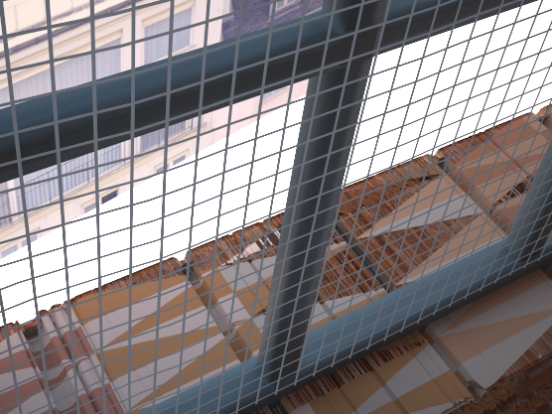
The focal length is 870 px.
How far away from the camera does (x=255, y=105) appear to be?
7208 mm

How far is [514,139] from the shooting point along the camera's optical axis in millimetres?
1101

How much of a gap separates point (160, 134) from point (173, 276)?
5704 mm

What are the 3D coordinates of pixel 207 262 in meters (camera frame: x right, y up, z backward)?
(-0.07, -0.06, -0.92)

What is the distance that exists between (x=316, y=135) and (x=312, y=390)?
0.34 metres

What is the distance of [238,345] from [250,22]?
5.73 m

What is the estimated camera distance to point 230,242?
0.94 metres

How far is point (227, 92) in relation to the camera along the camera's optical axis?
0.49 m

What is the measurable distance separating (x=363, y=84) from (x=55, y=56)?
4935 mm

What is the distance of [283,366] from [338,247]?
246mm

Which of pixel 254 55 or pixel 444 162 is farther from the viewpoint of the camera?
pixel 444 162

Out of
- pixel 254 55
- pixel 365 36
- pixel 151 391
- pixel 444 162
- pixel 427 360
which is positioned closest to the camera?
pixel 254 55

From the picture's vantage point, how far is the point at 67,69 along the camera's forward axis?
5361 millimetres

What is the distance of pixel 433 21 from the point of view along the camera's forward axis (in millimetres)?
505

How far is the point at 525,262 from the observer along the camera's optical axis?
0.94 m

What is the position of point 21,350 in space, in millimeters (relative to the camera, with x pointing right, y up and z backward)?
(-240, -135, -830)

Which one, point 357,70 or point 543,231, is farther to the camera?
point 543,231

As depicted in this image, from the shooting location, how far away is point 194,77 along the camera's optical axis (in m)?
0.47

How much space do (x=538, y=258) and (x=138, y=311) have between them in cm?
39

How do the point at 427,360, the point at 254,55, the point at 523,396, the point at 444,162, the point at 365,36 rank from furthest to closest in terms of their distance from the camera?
the point at 444,162 → the point at 523,396 → the point at 427,360 → the point at 365,36 → the point at 254,55

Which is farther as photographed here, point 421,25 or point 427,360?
point 427,360

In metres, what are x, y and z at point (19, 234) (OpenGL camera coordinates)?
(-1.81, -0.20, -6.11)

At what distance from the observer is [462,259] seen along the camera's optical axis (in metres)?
0.94
